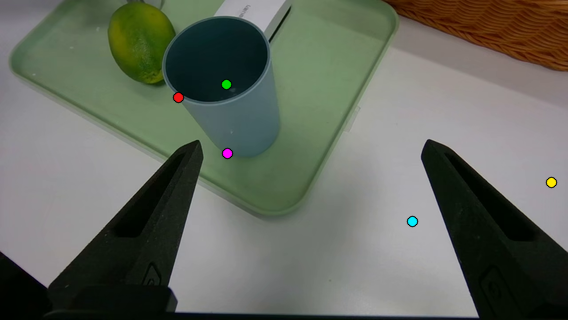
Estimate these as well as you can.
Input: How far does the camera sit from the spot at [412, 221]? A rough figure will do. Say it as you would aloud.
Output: Twenty-five centimetres.
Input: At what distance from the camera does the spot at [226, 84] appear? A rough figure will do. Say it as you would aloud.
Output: Twenty-six centimetres.
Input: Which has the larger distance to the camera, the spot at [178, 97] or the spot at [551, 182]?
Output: The spot at [551, 182].
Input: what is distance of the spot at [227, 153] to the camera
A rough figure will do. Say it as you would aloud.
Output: Twenty-seven centimetres.
